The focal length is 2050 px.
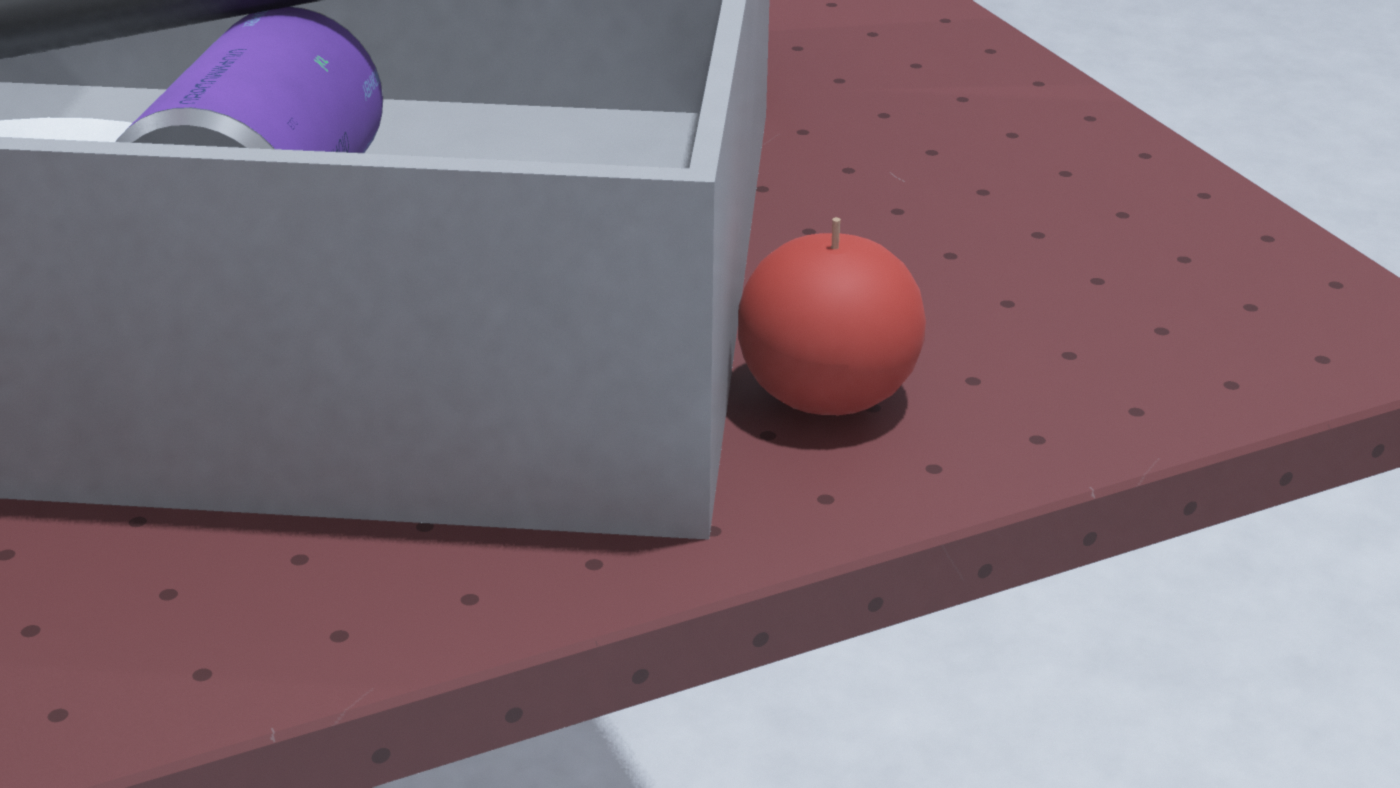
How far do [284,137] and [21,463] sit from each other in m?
0.131

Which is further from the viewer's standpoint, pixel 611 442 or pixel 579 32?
pixel 579 32

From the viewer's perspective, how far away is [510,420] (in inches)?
23.66

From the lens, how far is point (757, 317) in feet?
2.140

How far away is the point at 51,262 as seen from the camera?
1.919 ft

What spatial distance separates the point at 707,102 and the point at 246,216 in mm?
135

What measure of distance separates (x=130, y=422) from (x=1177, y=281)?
0.376 m

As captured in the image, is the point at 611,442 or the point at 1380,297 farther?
the point at 1380,297

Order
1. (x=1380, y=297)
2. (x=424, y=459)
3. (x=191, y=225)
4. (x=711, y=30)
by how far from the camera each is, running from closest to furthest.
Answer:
(x=191, y=225)
(x=424, y=459)
(x=1380, y=297)
(x=711, y=30)

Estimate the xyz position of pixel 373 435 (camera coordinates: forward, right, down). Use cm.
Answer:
(60.8, -9.7, 1.2)

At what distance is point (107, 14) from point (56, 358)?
0.590 feet

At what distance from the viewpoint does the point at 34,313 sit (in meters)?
0.595

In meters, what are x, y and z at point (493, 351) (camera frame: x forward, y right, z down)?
(0.589, -0.059, -0.012)

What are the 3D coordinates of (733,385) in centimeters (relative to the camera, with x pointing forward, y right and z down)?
(69.1, 1.1, -0.3)

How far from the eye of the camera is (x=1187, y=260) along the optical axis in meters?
0.767

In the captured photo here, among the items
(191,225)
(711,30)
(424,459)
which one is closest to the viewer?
(191,225)

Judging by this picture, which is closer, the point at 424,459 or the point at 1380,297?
the point at 424,459

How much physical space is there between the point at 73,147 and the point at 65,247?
3.1cm

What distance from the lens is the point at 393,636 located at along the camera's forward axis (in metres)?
0.579

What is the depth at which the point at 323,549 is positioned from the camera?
0.612 metres

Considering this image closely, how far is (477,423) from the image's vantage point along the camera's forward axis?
1.977 feet

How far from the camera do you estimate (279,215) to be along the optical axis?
1.871 feet

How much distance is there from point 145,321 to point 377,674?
0.408 feet
